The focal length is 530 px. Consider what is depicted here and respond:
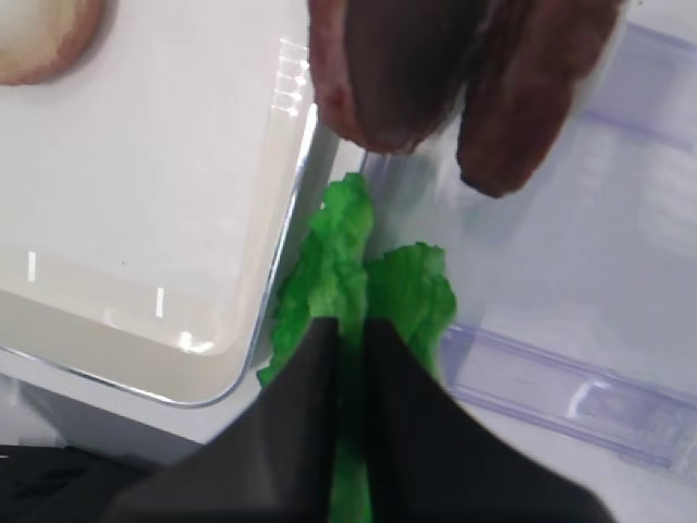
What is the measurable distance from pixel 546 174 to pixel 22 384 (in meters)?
0.55

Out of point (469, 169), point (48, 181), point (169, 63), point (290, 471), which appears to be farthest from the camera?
point (48, 181)

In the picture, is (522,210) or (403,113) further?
(522,210)

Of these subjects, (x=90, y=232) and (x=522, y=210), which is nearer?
(x=522, y=210)

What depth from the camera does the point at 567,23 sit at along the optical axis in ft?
0.32

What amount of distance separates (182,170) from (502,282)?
137 mm

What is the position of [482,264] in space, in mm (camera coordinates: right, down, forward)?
(53, 8, 213)

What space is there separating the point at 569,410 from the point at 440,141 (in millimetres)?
128

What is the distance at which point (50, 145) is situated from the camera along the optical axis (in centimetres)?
21.7

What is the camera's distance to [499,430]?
236 millimetres

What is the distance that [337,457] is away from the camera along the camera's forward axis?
0.356 feet

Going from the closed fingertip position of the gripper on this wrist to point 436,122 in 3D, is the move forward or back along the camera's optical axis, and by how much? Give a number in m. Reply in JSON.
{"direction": "forward", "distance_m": 0.045}

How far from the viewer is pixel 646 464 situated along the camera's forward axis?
0.23m

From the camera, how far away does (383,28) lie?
0.411 ft

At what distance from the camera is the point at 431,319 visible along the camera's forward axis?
14.0 centimetres

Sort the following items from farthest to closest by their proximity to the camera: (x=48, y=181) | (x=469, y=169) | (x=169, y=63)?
(x=48, y=181)
(x=169, y=63)
(x=469, y=169)

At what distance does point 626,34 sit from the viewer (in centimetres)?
18.1

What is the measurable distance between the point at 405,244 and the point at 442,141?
1.70 inches

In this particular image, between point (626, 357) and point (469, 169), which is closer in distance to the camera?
point (469, 169)

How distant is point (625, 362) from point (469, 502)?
0.19 meters

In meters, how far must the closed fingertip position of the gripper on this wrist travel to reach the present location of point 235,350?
0.13

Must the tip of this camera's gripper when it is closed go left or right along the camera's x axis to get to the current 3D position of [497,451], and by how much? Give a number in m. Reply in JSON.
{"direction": "right", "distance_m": 0.019}

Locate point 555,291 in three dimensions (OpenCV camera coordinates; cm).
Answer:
(8.2, 1.9, 21.3)

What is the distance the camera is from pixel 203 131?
20.9 centimetres

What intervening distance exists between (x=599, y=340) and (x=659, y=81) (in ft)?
0.33

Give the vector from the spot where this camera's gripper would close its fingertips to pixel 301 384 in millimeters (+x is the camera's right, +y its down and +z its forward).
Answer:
(-8, -2, -34)

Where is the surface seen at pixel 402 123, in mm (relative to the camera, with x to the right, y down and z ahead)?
(14, -34, 149)
